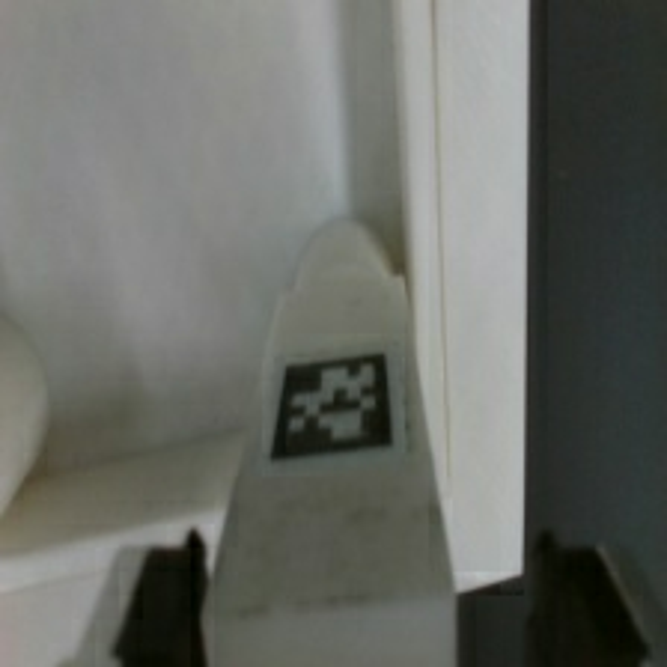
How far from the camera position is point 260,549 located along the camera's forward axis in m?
0.07

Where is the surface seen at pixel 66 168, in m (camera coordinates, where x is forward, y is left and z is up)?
(0.141, 0.081, 0.027)

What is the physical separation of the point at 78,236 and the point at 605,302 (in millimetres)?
167

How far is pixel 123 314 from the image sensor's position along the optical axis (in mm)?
151

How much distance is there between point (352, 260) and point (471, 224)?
0.03 m

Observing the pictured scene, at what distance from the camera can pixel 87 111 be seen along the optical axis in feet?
0.45

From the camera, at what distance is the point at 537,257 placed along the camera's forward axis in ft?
0.49

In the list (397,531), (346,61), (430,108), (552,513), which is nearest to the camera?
(397,531)

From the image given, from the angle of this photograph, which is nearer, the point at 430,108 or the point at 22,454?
the point at 430,108

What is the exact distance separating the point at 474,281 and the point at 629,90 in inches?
2.49

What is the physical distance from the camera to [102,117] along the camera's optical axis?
0.453 feet

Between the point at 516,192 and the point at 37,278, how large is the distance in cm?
14.2

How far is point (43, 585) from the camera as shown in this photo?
0.464 ft

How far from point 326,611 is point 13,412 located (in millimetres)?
121

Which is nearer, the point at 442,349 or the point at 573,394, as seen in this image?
the point at 442,349

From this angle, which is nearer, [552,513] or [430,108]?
[430,108]

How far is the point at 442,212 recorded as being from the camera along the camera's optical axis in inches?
4.60

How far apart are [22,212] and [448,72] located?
0.418 ft

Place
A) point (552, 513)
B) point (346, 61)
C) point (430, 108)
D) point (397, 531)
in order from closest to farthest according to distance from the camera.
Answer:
point (397, 531)
point (430, 108)
point (346, 61)
point (552, 513)

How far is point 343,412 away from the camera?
0.09m

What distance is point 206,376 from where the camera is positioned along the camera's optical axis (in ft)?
0.51

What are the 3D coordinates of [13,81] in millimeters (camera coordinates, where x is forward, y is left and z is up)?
(136, 94, 40)

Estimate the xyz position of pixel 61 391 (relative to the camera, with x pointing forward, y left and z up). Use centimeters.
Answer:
(15.6, 9.2, -1.2)
